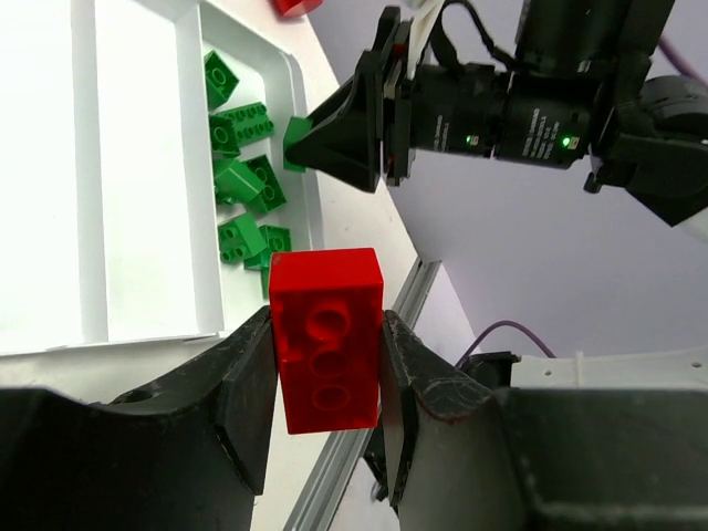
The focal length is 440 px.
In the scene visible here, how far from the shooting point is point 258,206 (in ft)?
1.217

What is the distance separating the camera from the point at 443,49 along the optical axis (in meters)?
0.268

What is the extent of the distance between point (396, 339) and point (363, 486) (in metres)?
0.397

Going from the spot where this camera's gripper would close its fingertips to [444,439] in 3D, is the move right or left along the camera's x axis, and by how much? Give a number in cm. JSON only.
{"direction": "right", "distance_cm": 1.7}

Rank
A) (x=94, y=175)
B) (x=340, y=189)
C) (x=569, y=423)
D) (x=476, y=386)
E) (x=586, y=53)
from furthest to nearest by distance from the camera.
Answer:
(x=340, y=189), (x=94, y=175), (x=586, y=53), (x=476, y=386), (x=569, y=423)

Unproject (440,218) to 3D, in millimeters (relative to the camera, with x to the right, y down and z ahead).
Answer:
(155, -84, 710)

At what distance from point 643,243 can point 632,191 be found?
439 millimetres

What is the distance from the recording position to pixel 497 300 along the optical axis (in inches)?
29.92

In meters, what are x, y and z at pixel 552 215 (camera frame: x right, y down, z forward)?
(0.307, -0.081, 0.642)

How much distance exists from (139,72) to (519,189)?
0.519 meters

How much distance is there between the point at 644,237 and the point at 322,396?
64.1cm

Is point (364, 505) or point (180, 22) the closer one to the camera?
point (180, 22)

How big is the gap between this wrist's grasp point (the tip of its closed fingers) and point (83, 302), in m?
0.185

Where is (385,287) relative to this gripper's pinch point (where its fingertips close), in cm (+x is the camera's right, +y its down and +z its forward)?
(5.8, 0.6, 43.2)

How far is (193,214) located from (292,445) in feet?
0.708

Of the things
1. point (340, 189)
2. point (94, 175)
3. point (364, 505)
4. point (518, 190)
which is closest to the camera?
point (94, 175)

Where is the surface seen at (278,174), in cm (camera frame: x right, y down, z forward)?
(-6.5, -9.2, 41.9)

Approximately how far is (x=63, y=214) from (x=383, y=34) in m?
0.230

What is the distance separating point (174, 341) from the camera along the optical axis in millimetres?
287

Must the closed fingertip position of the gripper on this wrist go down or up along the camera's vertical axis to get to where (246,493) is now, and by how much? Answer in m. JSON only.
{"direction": "down", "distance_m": 0.035}

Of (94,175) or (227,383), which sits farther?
(94,175)

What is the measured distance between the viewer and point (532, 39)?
0.241 meters

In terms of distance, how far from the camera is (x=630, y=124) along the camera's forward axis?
23.9 centimetres

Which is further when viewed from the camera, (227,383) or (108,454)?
(227,383)

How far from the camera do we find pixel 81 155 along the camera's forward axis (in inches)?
10.72

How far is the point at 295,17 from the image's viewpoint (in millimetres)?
526

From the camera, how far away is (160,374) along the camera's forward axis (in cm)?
29.2
